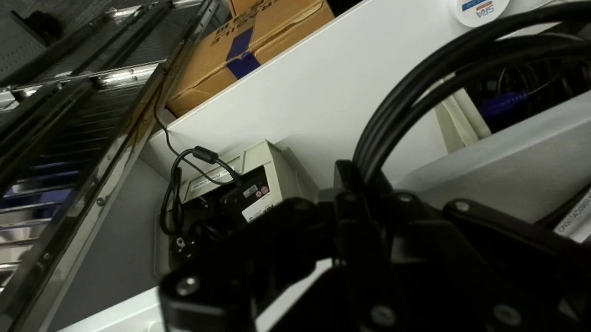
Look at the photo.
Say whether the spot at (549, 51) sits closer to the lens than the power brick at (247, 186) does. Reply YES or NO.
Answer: YES
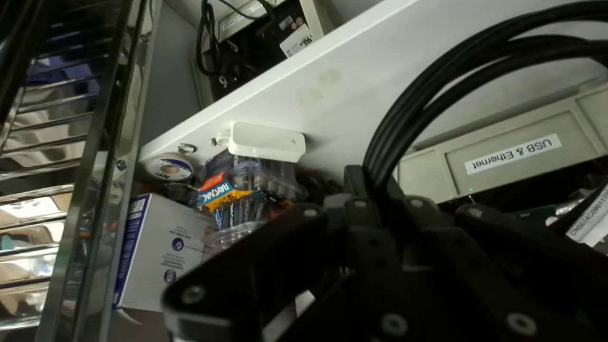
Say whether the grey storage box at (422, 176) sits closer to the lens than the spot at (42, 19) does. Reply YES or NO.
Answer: YES
